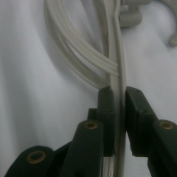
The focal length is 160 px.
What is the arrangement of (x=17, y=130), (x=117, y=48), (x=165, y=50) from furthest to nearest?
(x=165, y=50), (x=17, y=130), (x=117, y=48)

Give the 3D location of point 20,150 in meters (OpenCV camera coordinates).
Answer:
(-0.051, 0.046, 0.125)

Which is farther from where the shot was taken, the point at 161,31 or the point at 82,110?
the point at 161,31

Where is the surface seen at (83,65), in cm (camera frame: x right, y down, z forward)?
(-0.3, -1.5, 10.7)

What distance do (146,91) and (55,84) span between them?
0.263 ft

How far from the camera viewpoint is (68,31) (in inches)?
3.52

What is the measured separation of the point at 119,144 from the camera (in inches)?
3.46

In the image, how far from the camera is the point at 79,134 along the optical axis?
6.2cm

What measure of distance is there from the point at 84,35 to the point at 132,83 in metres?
0.060

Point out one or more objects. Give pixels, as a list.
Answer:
- hanger (119, 66)

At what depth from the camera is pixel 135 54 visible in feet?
0.486

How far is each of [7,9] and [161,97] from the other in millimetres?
158

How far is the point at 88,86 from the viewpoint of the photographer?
0.133 metres

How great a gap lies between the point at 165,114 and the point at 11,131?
129mm

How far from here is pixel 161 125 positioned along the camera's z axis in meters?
0.065

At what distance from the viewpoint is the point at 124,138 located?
89 millimetres

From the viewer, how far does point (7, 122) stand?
128 mm

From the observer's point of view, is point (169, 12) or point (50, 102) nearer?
point (50, 102)
